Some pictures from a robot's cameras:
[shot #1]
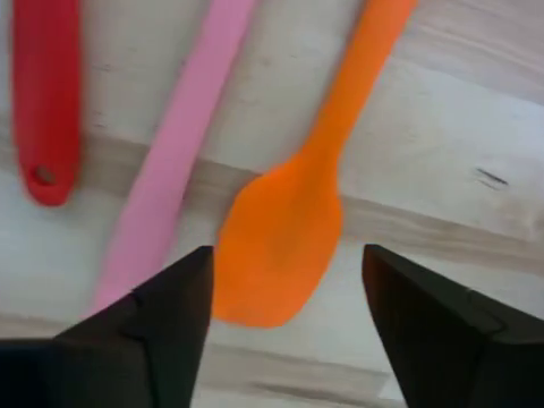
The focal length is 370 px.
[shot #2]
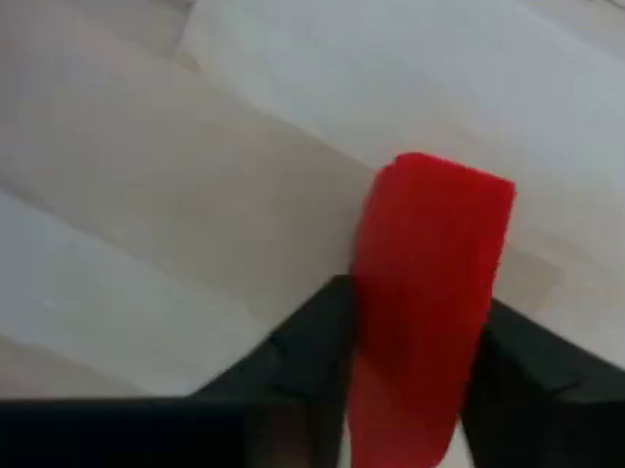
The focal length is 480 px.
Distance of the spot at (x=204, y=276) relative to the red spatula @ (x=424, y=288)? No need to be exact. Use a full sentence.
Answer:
Taking depth into account, the red spatula @ (x=424, y=288) and the spot at (x=204, y=276) are 48 mm apart.
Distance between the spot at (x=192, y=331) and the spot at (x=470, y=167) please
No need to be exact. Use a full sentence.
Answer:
The distance of the spot at (x=192, y=331) from the spot at (x=470, y=167) is about 68 mm.
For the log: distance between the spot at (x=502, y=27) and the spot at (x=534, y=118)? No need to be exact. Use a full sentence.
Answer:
The distance separating the spot at (x=502, y=27) and the spot at (x=534, y=118) is roughly 18 mm.
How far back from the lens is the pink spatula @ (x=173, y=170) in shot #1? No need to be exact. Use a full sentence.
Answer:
The camera's distance to the pink spatula @ (x=173, y=170) in shot #1 comes out to 112 mm.
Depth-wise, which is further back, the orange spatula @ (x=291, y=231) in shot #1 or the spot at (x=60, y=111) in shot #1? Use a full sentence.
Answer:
Comparing how far the orange spatula @ (x=291, y=231) in shot #1 and the spot at (x=60, y=111) in shot #1 are from the camera, the farther is the orange spatula @ (x=291, y=231) in shot #1.
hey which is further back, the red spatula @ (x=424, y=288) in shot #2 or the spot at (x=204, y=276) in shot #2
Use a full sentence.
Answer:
Ranking the red spatula @ (x=424, y=288) in shot #2 and the spot at (x=204, y=276) in shot #2 by depth, the farther comes out as the spot at (x=204, y=276) in shot #2.
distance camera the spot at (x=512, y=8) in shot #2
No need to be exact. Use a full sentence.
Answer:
Looking through the camera, the spot at (x=512, y=8) in shot #2 is about 82 mm away.
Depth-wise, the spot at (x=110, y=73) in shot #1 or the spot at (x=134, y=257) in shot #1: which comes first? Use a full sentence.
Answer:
Weighing the spot at (x=110, y=73) in shot #1 against the spot at (x=134, y=257) in shot #1 for camera distance, the nearer is the spot at (x=110, y=73) in shot #1.
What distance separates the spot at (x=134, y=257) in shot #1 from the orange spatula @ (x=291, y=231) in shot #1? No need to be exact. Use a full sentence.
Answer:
From the spot at (x=134, y=257) in shot #1 to the orange spatula @ (x=291, y=231) in shot #1 it is 54 mm.
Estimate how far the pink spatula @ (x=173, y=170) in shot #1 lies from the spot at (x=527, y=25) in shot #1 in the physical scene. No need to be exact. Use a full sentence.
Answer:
The estimated distance from the pink spatula @ (x=173, y=170) in shot #1 to the spot at (x=527, y=25) in shot #1 is 109 mm.
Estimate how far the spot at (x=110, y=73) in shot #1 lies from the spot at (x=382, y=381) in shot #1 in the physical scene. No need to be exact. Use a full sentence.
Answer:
The straight-line distance between the spot at (x=382, y=381) in shot #1 and the spot at (x=110, y=73) in shot #1 is 153 mm.
